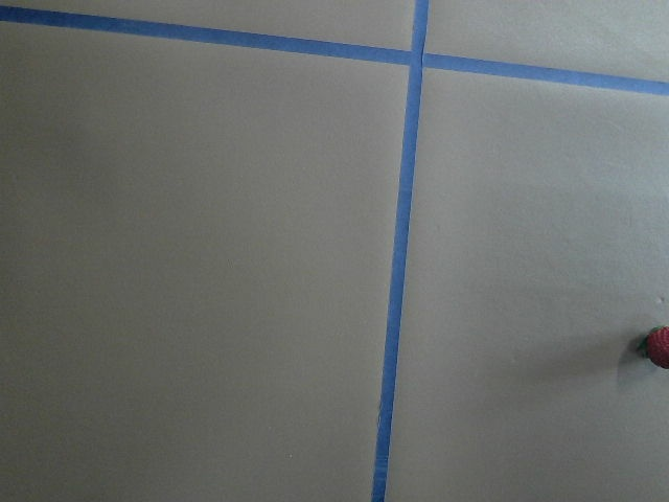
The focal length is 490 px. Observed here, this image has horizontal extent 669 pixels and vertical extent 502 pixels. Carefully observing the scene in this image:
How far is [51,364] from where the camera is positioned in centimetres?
33.5

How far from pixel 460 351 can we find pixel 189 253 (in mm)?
208

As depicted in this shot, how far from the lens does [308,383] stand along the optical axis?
0.351 m

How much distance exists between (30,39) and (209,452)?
0.308 metres

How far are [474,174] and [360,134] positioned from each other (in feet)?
0.289

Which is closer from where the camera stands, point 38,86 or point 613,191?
point 38,86

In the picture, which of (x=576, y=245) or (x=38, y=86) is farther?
(x=576, y=245)

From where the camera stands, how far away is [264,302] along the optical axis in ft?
1.134

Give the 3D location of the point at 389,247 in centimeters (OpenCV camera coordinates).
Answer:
(3.9, -0.5, 35.1)

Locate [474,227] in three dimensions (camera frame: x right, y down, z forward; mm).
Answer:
(102, -19, 356)

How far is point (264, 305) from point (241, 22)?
7.77 inches

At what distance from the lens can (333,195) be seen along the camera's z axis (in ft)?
1.136

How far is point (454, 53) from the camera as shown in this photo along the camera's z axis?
13.72 inches

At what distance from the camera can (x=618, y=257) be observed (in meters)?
0.367

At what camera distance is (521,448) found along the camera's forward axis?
367 millimetres

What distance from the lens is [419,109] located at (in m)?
0.349

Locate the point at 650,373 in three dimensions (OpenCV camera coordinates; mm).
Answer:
(243, 92, 373)

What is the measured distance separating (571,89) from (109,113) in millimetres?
329

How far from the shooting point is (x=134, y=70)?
0.330 meters

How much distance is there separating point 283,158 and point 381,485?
0.819ft
